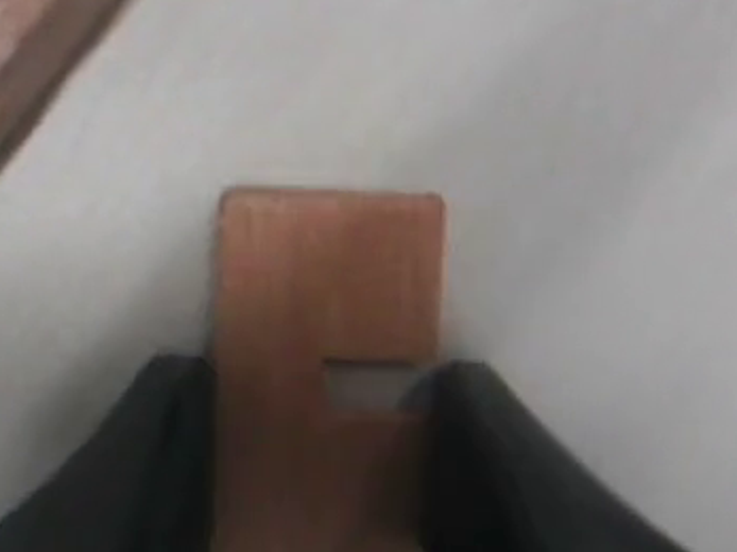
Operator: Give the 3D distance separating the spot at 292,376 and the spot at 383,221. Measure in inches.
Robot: 0.8 inches.
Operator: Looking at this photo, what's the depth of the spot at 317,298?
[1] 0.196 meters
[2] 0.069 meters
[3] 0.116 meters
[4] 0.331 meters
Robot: 3
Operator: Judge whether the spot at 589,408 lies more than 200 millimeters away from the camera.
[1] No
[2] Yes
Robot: 1
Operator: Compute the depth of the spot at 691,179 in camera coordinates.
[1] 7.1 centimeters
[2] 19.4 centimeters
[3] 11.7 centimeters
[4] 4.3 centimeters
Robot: 3
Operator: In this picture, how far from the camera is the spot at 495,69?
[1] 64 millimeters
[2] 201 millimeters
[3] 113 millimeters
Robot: 3
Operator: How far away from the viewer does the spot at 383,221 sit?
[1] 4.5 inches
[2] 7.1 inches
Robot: 1
